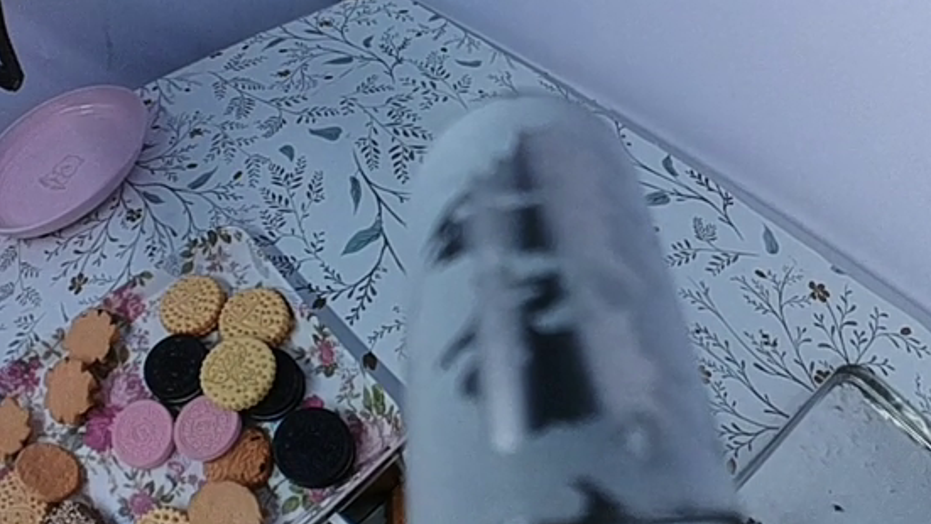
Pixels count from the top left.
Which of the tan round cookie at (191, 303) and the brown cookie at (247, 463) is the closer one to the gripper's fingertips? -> the brown cookie
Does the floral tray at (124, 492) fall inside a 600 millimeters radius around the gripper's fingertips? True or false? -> true
